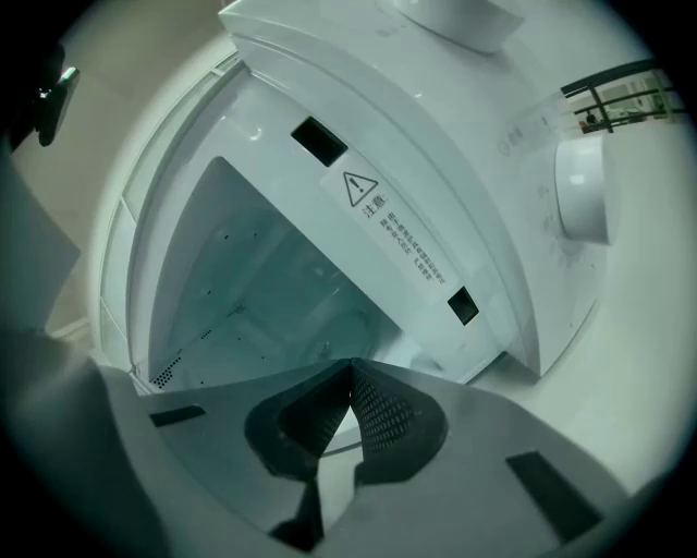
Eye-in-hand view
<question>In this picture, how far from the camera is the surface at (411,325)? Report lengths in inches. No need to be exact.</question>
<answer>3</answer>
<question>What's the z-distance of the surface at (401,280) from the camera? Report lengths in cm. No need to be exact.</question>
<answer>7</answer>
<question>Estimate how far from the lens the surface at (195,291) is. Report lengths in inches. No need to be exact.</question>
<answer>7</answer>
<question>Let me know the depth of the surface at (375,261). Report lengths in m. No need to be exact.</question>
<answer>0.07</answer>
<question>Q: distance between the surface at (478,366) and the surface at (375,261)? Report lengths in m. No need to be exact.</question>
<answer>0.11</answer>
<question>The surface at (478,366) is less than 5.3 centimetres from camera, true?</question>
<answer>No</answer>
